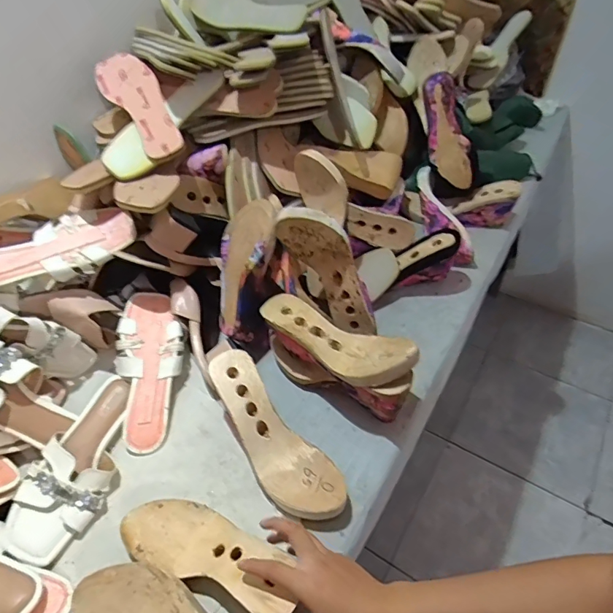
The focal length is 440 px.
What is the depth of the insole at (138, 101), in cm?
70.1
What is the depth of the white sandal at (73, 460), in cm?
58.7
